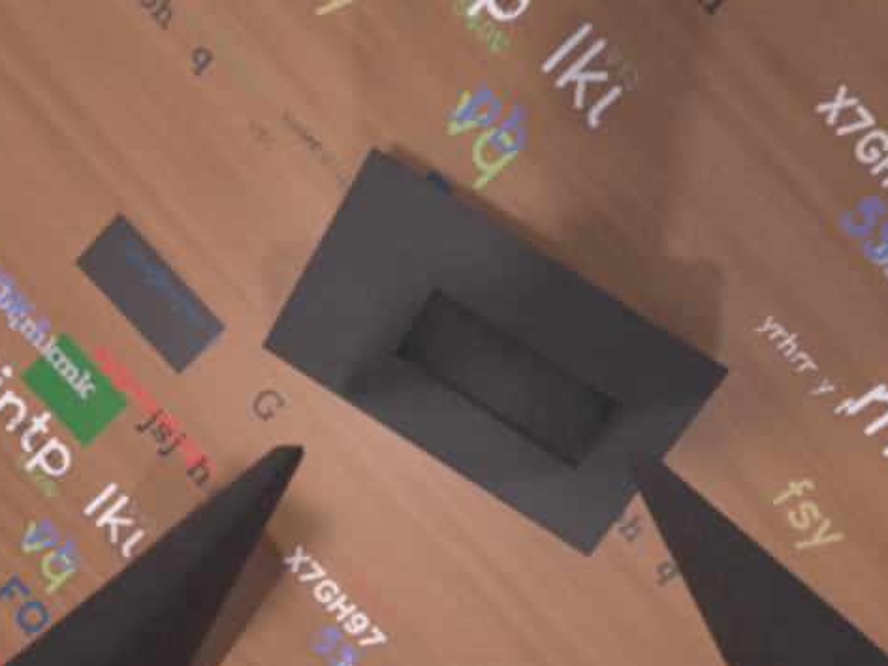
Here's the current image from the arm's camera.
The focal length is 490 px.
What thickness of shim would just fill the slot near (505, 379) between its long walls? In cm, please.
2 centimetres.
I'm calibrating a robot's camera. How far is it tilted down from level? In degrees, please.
76°.
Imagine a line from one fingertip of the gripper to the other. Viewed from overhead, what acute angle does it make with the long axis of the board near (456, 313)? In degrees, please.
31°.
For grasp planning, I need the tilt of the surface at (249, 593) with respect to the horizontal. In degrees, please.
90°.
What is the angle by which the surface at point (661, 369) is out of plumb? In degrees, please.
90°.
